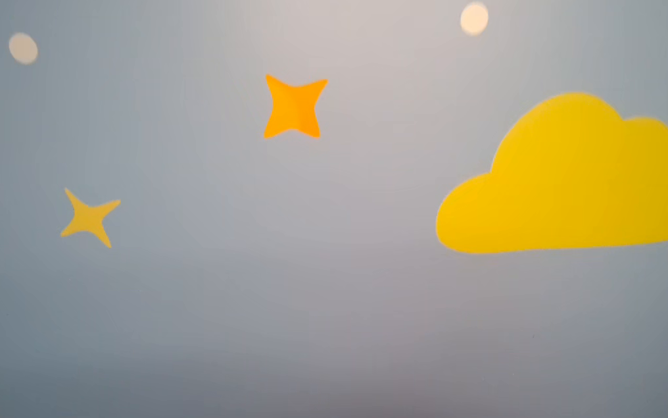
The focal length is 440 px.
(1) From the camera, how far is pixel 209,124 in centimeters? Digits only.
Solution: 35.6
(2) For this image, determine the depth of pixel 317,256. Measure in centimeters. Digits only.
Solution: 39.4
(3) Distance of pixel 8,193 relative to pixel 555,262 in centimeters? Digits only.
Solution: 47.6
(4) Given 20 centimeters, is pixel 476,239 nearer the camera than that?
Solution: Nope
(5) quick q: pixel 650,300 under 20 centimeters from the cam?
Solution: Nope
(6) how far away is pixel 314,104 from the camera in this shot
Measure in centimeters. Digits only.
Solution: 35.1
